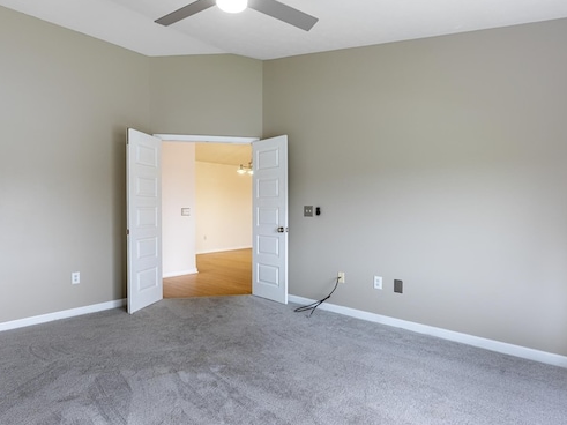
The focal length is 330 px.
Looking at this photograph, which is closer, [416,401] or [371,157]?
[416,401]

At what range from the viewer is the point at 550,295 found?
110 inches

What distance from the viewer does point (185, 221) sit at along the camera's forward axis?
5852 millimetres

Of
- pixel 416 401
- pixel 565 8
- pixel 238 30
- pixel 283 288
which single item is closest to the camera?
pixel 416 401

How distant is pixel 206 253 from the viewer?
28.1ft

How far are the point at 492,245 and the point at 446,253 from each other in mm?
358

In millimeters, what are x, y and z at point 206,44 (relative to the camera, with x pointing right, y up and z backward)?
(-944, 2021, -3854)

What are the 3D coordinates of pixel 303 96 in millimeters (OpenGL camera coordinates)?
(220, 1409, -3996)

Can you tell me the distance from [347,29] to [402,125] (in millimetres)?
1067

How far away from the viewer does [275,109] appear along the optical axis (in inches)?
167

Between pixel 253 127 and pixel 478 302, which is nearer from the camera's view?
pixel 478 302

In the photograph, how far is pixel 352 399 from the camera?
83.4 inches

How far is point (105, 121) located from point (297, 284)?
9.80 ft

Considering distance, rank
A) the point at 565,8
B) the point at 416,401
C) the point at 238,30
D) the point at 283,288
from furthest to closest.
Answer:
the point at 283,288
the point at 238,30
the point at 565,8
the point at 416,401

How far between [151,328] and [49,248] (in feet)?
4.50

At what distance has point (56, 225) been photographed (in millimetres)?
3230

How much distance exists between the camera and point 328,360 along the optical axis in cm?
262

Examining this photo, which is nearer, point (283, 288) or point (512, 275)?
point (512, 275)

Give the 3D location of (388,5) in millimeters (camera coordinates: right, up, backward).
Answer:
(843, 1693, -2752)

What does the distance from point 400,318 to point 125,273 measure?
314cm

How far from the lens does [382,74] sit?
3.45 m

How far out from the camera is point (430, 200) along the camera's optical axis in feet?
10.6

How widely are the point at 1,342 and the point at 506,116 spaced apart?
474cm
